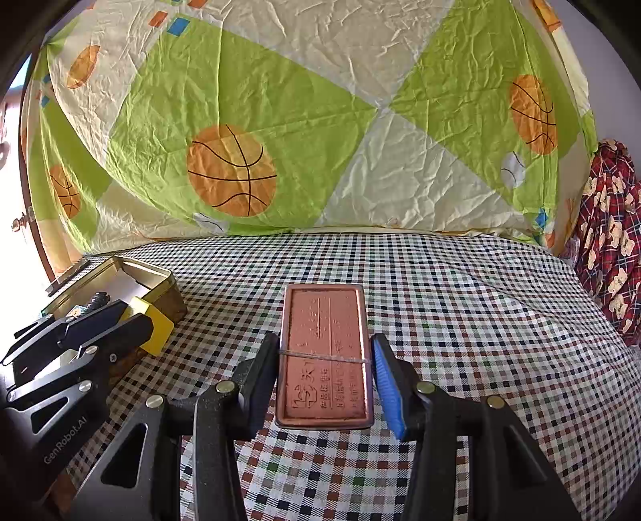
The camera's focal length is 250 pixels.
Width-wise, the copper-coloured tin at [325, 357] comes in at 4.1 centimeters.
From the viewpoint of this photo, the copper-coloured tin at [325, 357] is 10.7 centimeters away.
